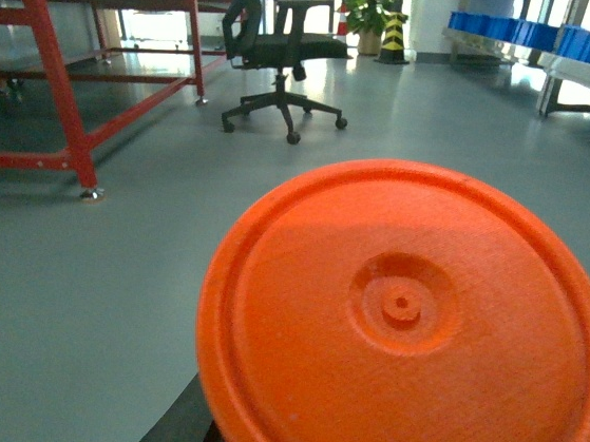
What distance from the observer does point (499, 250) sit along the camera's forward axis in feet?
0.21

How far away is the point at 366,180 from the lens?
0.225 ft

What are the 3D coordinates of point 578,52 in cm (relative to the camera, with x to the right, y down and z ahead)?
(142.8, -85.3, 209.8)

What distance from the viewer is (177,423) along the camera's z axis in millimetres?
70

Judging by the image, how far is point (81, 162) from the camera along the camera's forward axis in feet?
4.73

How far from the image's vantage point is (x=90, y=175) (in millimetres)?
1475

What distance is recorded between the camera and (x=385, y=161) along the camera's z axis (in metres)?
0.07

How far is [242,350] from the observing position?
65 mm

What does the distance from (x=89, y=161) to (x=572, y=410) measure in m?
1.60

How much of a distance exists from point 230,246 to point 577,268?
0.05 meters

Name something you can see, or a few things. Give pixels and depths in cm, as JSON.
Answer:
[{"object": "round orange disc", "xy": [404, 347], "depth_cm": 6.5}]

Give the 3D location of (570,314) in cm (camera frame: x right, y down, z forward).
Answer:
(4.1, 1.4, 6.1)

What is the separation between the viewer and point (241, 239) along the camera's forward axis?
0.217 ft

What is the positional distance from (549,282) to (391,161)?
0.03 m

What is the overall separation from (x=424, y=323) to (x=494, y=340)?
0.01 meters
